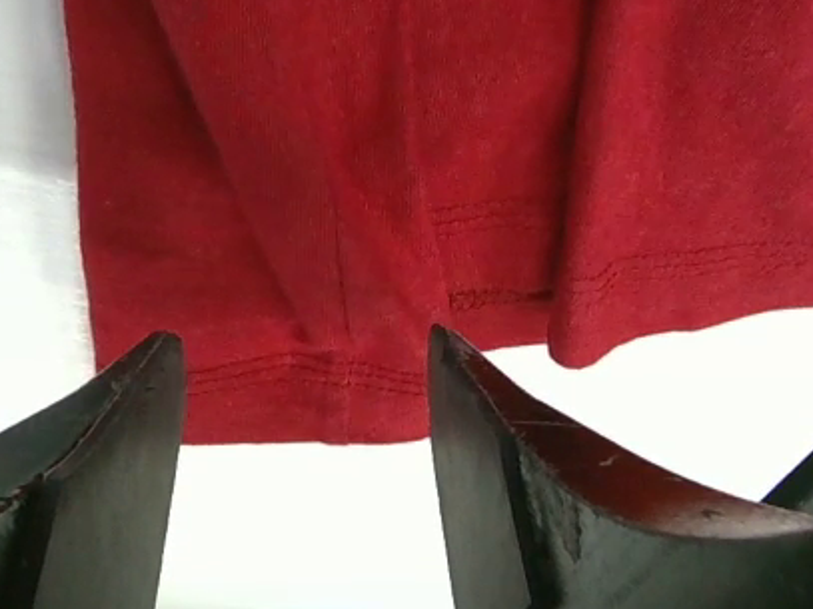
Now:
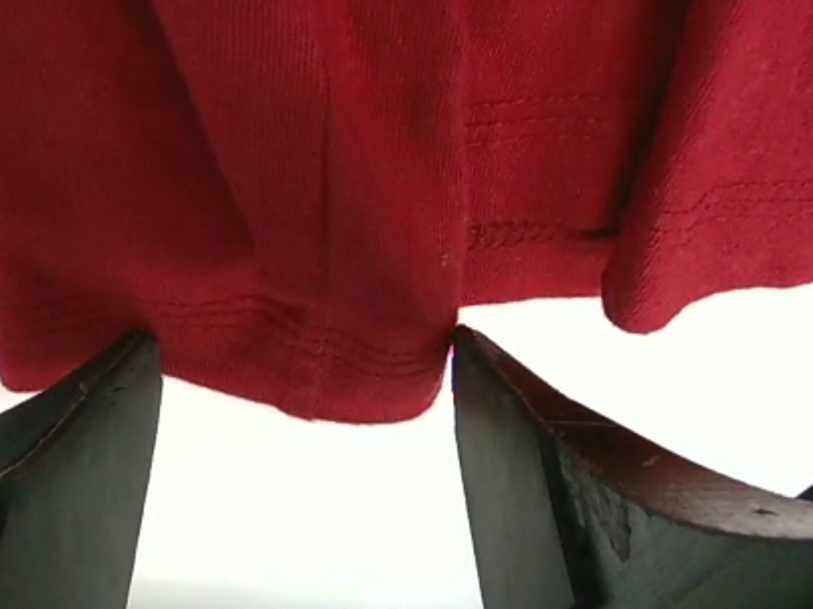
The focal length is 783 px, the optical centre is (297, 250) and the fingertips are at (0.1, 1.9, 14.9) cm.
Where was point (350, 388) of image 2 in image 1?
[372, 408]
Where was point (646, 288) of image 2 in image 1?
[574, 334]
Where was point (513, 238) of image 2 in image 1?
[478, 303]
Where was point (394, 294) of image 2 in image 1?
[397, 338]
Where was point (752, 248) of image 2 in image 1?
[658, 302]
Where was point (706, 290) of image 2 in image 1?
[628, 335]
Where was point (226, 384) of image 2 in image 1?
[277, 428]
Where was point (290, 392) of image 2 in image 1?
[327, 422]
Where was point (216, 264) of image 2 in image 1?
[265, 329]
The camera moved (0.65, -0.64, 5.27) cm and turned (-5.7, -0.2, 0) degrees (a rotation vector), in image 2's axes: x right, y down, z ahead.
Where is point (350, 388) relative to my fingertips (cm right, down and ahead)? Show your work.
Match in image 1: (372, 408)
Lens distortion: small
Without the rotation = (372, 408) rotated by (5.7, 0.2, 0) degrees = (374, 328)
Shift in y = 328 - 388 = -60 px
Pixels from centre = 328 - 250 = 78 px
Depth = (focal length * move down - pixels from centre * move ahead) / shift = (783 * (-0.64) - 78 * 5.27) / (-60) = (-501.12 - 411.06) / (-60) = -912.18 / (-60) = 15.2 cm
Right of the camera = (x - centre x) * depth / focal length = (350 - 297) * 15.2 / 783 = 1.0 cm
Down from the camera = (y - centre y) * depth / focal length = (388 - 250) * 15.2 / 783 = 2.7 cm
From the fingertips = (right, down, depth) - fingertips = (1.0, 2.7, 15.2) - (0.1, 1.9, 14.9) = (0.9, 0.8, 0.3) cm
Between the fingers? yes
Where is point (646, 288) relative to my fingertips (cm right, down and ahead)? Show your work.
Match in image 1: (574, 334)
Lens distortion: small
Without the rotation = (574, 334) rotated by (5.7, 0.2, 0) degrees = (575, 256)
Shift in x = 575 - 646 = -71 px
Pixels from centre = 575 - 297 = 278 px
Depth = (focal length * move right - pixels from centre * move ahead) / shift = (783 * 0.65 - 278 * 5.27) / (-71) = (508.95 - 1465.06) / (-71) = -956.11 / (-71) = 13.5 cm
Right of the camera = (x - centre x) * depth / focal length = (646 - 297) * 13.5 / 783 = 6.0 cm
Down from the camera = (y - centre y) * depth / focal length = (288 - 250) * 13.5 / 783 = 0.7 cm
From the fingertips = (right, down, depth) - fingertips = (6.0, 0.7, 13.5) - (0.1, 1.9, 14.9) = (5.9, -1.2, -1.4) cm
Between the fingers? no
